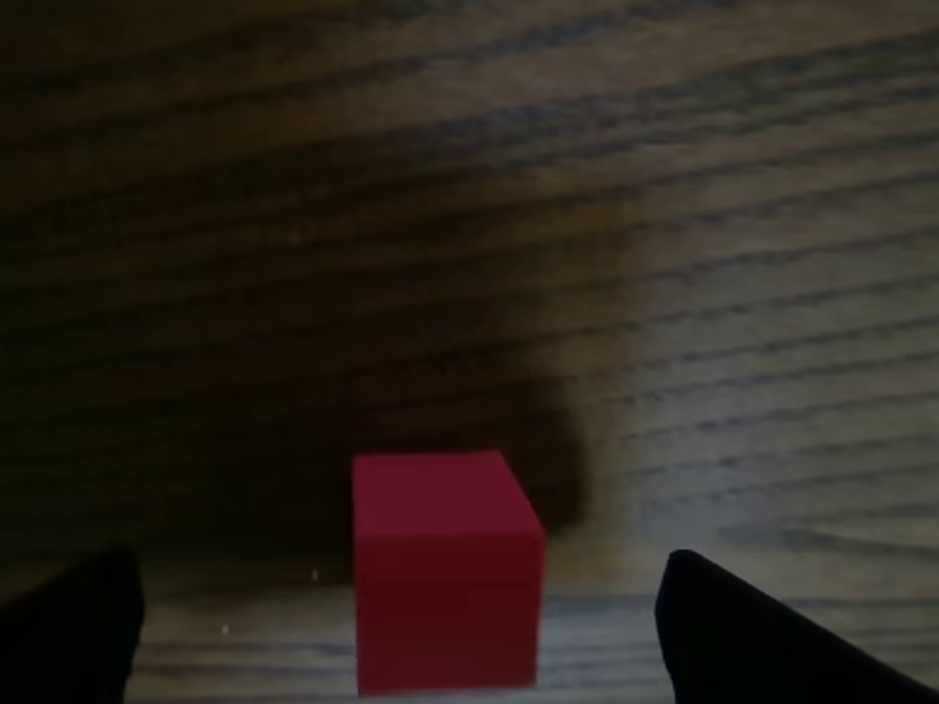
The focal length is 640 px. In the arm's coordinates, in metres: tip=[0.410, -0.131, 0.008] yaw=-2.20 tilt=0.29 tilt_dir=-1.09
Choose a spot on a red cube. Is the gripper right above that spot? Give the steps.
Red cube: pixel (447, 573)
Spot straight below the gripper: (392, 588)
Offset right in the image ≈ 0.006 m
Offset up in the image ≈ 0.009 m
Image right, in the arm's axes = (cos(yaw), sin(yaw)) = (cos(-2.20), sin(-2.20)) = (-0.589, -0.808)
Image up, in the arm's axes = (-sin(yaw), cos(yaw)) = (0.808, -0.589)
Move = offset right × image right + offset up × image up = 0.006 × (-0.589, -0.808) + 0.009 × (0.808, -0.589) = (0.004, -0.010) m
Goal = tip + move = (0.410, -0.131) + (0.004, -0.010) = (0.414, -0.141) m
Length of the move = √(0.004² + (-0.010)²) = 0.011 m
Lined up (within 0.02 m)? 0.011 < 0.02, so yes
